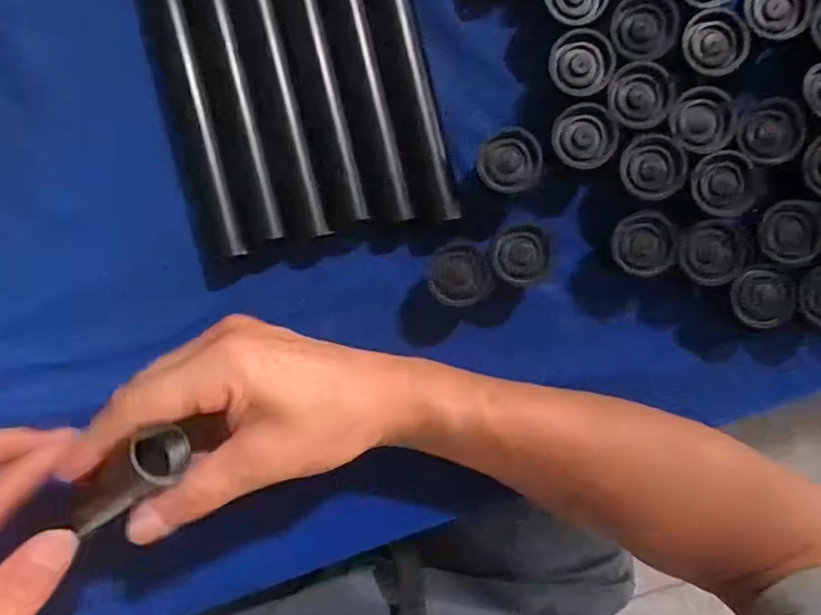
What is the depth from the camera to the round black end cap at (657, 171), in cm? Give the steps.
Edge pixels: (618, 167), (688, 167)
Physical size across the line of sight ≈ 3.8 cm
Size in pixels = 688 − 618 = 70 px
Focal length ≈ 550 px
Distance = focal length × physical size / size in pixels = 550 × 3.8 / 70 = 29.9 cm
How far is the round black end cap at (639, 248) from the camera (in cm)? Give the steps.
Edge pixels: (609, 244), (676, 244)
Physical size across the line of sight ≈ 3.7 cm
Size in pixels = 676 − 609 = 67 px
Distance = focal length × physical size / size in pixels = 550 × 3.7 / 67 = 30.4 cm
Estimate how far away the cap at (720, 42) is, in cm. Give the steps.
Edge pixels: (681, 42), (751, 42)
Physical size across the line of sight ≈ 3.7 cm
Size in pixels = 751 − 681 = 70 px
Distance = focal length × physical size / size in pixels = 550 × 3.7 / 70 = 29.1 cm
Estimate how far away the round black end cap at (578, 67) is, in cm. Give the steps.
Edge pixels: (582, 28), (582, 97)
Physical size across the line of sight ≈ 3.8 cm
Size in pixels = 97 − 28 = 69 px
Distance = focal length × physical size / size in pixels = 550 × 3.8 / 69 = 30.3 cm
